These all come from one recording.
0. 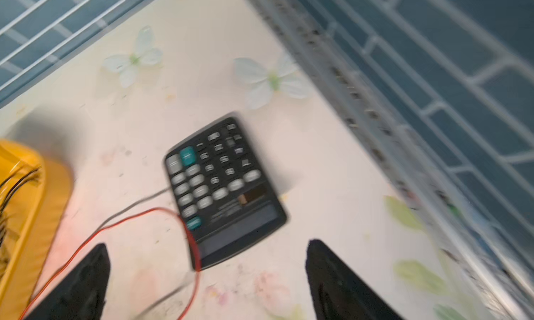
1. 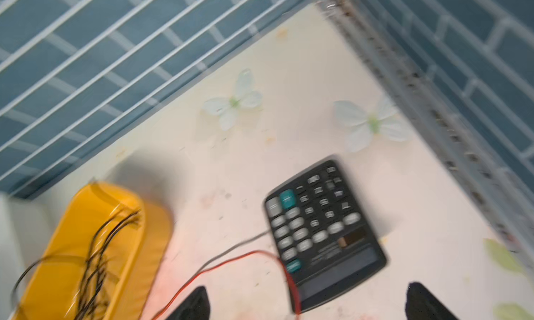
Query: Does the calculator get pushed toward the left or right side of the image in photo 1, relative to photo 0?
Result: Right
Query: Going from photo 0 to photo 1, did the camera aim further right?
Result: No
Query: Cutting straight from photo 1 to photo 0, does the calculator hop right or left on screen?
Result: Left
